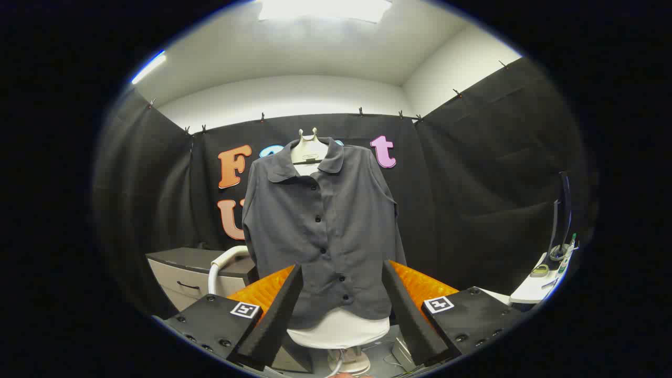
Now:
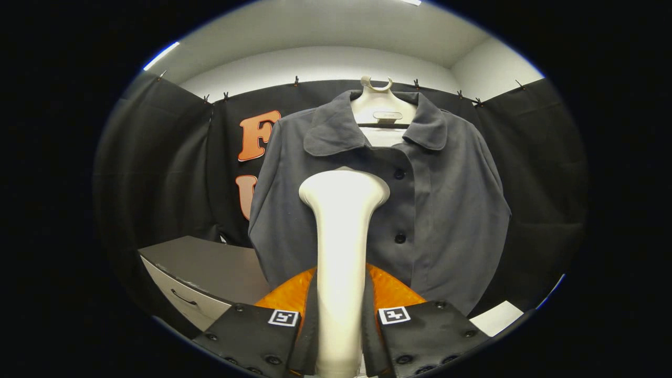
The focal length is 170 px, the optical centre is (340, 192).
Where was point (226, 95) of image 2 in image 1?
[203, 128]
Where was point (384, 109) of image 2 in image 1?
[309, 153]
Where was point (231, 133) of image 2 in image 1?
[210, 163]
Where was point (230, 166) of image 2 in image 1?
[211, 193]
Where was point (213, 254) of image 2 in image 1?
[212, 255]
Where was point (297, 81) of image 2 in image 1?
[263, 117]
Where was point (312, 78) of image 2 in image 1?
[275, 113]
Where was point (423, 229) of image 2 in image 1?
[331, 214]
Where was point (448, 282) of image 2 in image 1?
[358, 247]
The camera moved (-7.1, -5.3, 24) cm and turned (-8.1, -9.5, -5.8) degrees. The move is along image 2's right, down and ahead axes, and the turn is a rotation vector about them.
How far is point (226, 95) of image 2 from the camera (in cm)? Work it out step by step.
Match in image 1: (203, 128)
Lens distortion: too large to triangulate
Depth by eye ≈ 85.0 cm
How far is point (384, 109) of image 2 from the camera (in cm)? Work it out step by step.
Match in image 1: (309, 153)
Lens distortion: too large to triangulate
Depth by eye ≈ 24.1 cm
